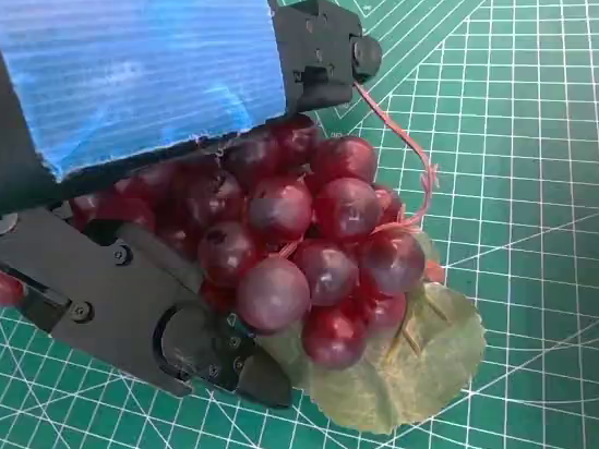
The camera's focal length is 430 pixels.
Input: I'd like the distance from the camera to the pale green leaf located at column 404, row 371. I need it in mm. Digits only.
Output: 112
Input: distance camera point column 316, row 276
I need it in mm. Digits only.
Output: 98
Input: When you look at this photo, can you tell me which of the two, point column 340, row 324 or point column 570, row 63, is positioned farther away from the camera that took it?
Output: point column 570, row 63
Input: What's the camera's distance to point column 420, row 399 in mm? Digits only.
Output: 113
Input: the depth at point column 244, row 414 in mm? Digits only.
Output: 128
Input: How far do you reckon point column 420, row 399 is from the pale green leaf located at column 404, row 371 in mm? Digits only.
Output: 9
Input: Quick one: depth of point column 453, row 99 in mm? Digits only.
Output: 181
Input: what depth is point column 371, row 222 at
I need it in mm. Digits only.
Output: 105
